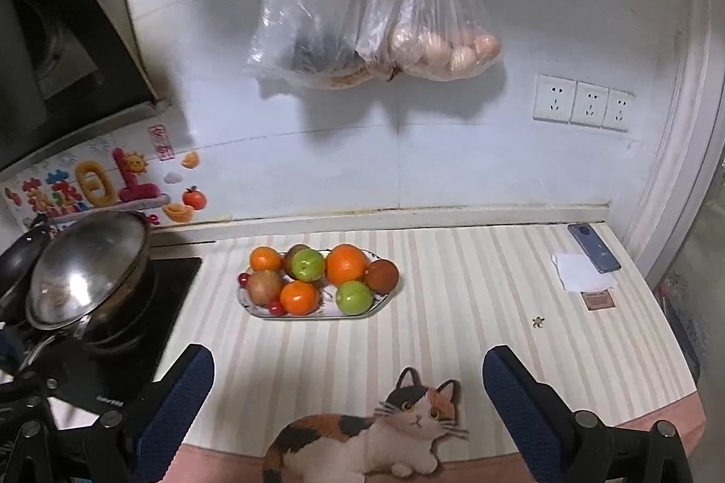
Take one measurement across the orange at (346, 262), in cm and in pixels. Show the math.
Real size ≈ 6.9 cm
Opposite edges: (326, 268), (367, 258)
Size in the image = √((367 - 326)² + (268 - 258)²) = 42 px
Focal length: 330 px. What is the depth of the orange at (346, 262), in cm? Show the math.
Depth = focal length × real size / size in the image = 330 × 6.9 / 42 = 54.2 cm
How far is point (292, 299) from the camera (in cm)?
52.5
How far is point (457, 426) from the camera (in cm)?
39.2
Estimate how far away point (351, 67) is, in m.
0.418
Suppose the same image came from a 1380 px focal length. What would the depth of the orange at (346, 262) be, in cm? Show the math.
Depth = focal length × real size / size in the image = 1380 × 6.9 / 42 = 226.7 cm
